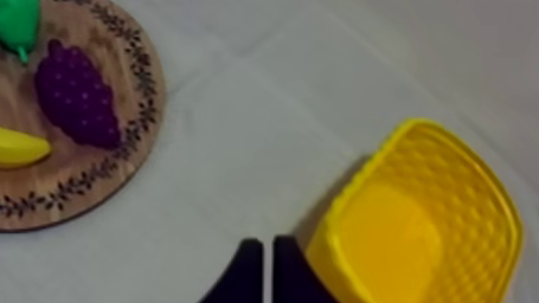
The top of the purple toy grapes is 1.9 inches above the work surface.
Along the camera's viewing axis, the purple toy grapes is 14.6 inches out.
